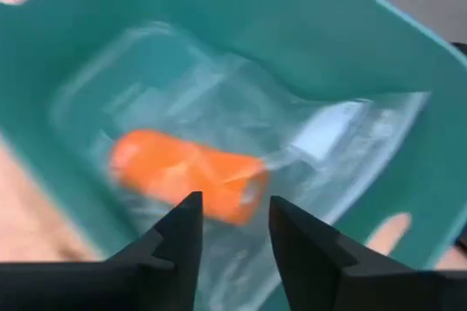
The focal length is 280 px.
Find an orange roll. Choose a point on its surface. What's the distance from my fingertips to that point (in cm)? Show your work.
Where the fingertips would meet: at (238, 203), depth ≈ 10.9 cm
Orange roll: at (167, 167), depth ≈ 18.3 cm
Ahead = object depth - fingertip depth = 18.3 - 10.9 = 7.4 cm
Right of the fingertips ≈ -3.9 cm
Down from the fingertips ≈ -1.1 cm
Distance = √(ahead² + right² + down²) = √(7.4² + (-3.9)² + (-1.1)²) = 8.4 cm
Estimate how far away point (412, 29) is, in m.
0.129
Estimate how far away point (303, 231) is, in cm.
7.5
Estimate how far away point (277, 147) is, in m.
0.226
